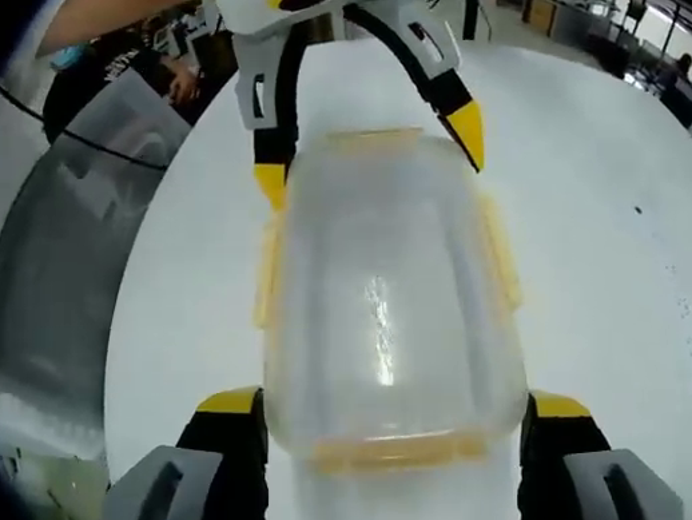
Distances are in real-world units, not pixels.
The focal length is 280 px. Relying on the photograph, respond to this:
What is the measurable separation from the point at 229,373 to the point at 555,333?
0.236 meters

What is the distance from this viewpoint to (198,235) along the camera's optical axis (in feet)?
0.818

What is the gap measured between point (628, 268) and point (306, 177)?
0.285 meters

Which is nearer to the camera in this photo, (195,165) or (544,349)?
(544,349)

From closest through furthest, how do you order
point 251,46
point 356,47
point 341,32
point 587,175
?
1. point 251,46
2. point 587,175
3. point 356,47
4. point 341,32

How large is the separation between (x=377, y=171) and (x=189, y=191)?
24.2 centimetres

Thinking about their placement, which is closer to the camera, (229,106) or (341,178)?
(341,178)

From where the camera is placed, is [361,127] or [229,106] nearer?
[361,127]

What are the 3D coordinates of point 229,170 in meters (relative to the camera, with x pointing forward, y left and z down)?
(0.290, 0.134, -0.100)

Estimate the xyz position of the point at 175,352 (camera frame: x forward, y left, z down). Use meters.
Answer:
(0.195, 0.144, 0.073)

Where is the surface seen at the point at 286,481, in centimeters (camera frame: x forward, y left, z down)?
(13.9, 4.5, 14.2)

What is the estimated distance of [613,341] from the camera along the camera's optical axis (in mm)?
138

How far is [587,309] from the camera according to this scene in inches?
6.16

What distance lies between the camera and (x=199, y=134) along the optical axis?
35.4 centimetres

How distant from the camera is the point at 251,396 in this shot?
0.097 meters

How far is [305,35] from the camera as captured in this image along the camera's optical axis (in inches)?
4.73

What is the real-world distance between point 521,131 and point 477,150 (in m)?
0.185

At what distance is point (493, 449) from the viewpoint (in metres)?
0.129

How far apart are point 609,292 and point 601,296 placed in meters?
0.012

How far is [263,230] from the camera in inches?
9.32

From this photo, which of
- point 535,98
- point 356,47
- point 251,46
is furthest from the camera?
point 356,47

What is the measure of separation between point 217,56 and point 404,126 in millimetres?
1874

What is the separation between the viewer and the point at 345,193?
154 millimetres
